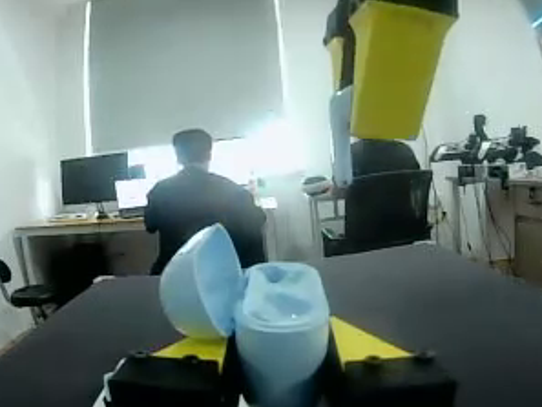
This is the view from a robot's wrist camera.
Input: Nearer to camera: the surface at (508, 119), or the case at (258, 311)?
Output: case at (258, 311)
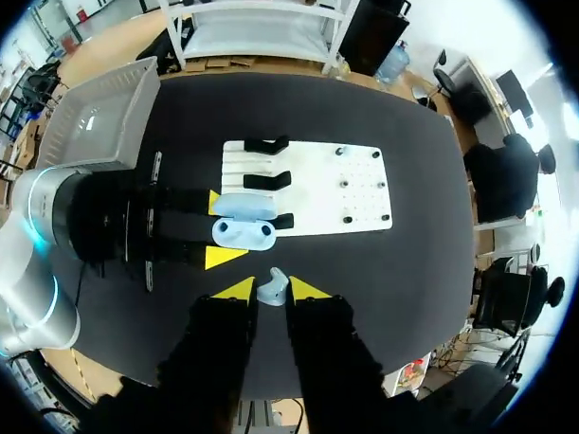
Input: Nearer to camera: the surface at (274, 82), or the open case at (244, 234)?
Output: open case at (244, 234)
